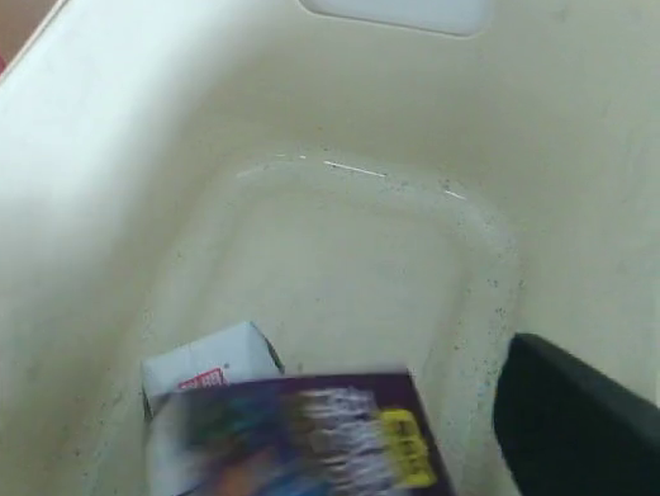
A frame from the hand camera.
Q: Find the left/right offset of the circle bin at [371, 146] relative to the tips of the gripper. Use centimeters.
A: 6 centimeters to the right
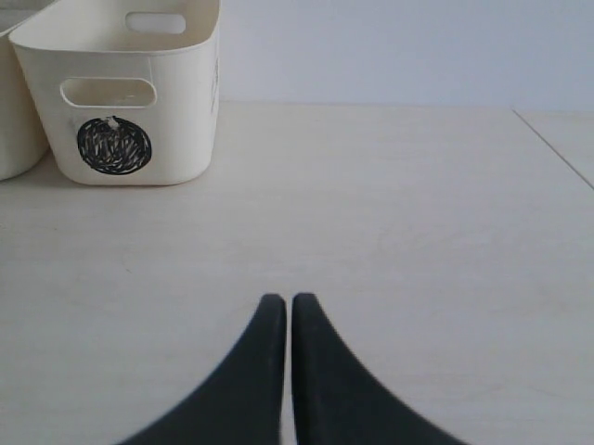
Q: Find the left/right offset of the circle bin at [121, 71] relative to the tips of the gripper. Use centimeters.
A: 14 centimeters to the left
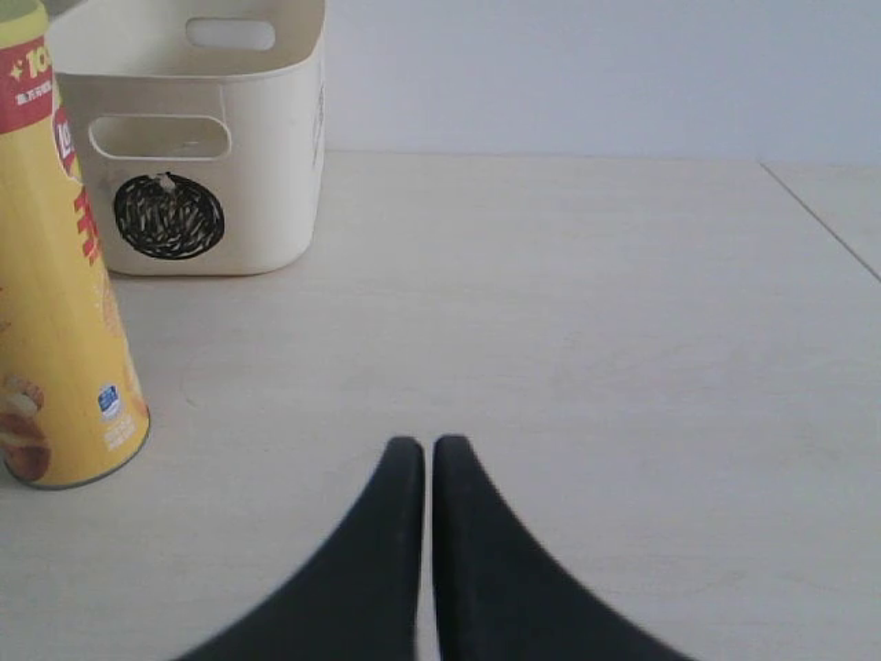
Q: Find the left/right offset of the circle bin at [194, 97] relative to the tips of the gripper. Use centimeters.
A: 13 centimeters to the left
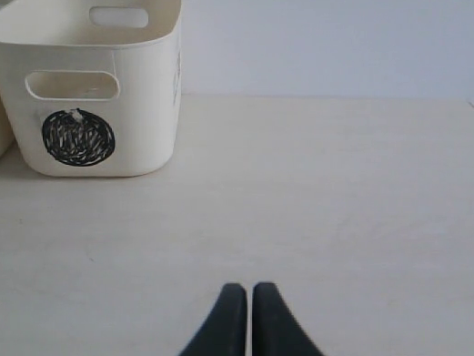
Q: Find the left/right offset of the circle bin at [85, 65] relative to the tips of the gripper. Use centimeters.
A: 14 centimeters to the left
